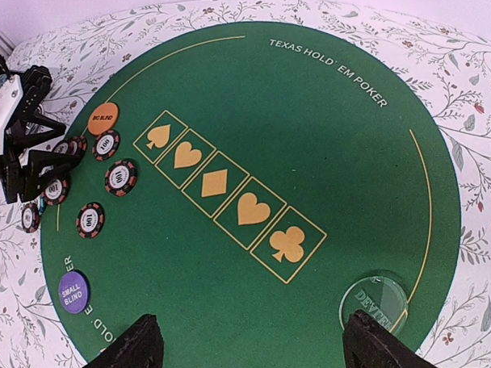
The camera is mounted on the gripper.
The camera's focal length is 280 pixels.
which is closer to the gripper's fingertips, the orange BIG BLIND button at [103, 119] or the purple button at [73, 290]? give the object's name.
purple button

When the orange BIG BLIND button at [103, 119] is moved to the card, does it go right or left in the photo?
right

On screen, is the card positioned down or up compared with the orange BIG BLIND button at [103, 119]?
down

